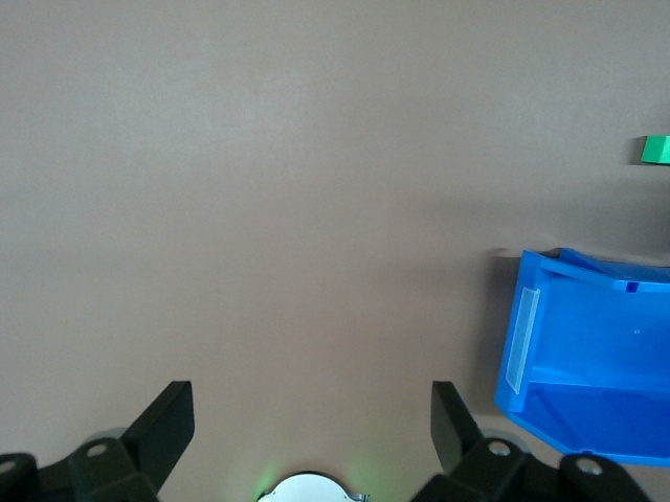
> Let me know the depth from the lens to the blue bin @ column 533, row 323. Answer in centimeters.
54.8 cm.
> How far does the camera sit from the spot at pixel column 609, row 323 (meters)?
0.618 m.
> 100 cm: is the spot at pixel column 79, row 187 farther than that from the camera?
Nope.
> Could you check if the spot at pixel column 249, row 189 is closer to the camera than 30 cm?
Nope.
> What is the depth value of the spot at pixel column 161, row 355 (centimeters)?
66.3 cm.
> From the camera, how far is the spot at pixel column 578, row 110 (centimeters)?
54.7 cm.
